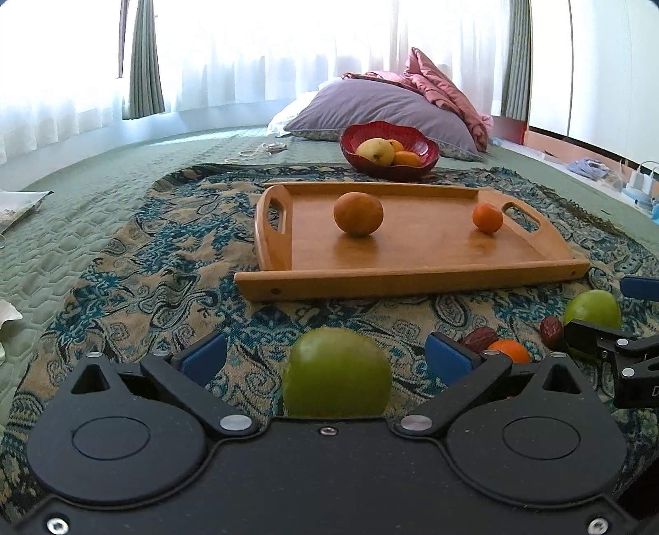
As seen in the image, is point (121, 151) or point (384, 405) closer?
point (384, 405)

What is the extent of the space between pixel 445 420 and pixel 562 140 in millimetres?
1761

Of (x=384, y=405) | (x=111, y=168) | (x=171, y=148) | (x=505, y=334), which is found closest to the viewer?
(x=384, y=405)

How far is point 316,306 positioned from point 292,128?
941mm

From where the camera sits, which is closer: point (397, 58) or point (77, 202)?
point (77, 202)

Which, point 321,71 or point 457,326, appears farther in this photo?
point 321,71

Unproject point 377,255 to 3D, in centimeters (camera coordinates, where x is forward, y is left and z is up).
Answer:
(30.1, -4.9, 0.3)

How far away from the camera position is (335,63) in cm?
142.4

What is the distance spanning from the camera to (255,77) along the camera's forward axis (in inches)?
56.54

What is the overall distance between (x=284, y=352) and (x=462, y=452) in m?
0.160

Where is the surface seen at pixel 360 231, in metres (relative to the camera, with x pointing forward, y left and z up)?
(0.315, -0.033, 0.028)

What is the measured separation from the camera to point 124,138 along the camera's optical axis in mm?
1364

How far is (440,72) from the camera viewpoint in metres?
1.078

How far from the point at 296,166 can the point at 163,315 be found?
0.437 metres

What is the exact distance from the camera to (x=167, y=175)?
523mm

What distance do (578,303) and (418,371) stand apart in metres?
0.142

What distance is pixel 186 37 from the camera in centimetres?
124.1

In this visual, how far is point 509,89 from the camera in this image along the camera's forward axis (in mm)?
1443

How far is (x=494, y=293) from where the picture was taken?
25.7cm

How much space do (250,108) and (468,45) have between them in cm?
134.3

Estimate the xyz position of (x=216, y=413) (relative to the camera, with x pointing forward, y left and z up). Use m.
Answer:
(0.062, 0.026, -0.036)

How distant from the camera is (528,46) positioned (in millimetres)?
1218

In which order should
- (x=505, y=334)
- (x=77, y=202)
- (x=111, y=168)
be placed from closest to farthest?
(x=505, y=334) < (x=77, y=202) < (x=111, y=168)
